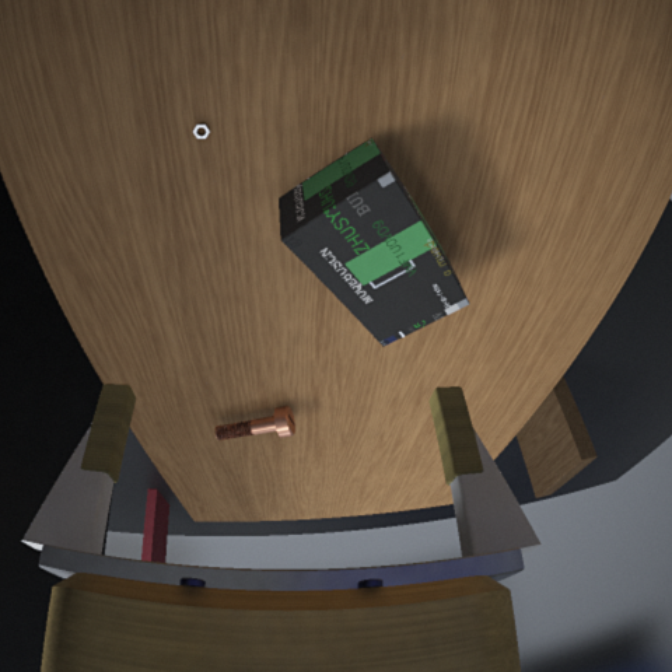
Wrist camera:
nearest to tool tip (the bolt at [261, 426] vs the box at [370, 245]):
the box
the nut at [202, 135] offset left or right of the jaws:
5.6 centimetres left
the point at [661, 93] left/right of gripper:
right
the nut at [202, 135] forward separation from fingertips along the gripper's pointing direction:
20.6 centimetres
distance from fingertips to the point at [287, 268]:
24.8 centimetres
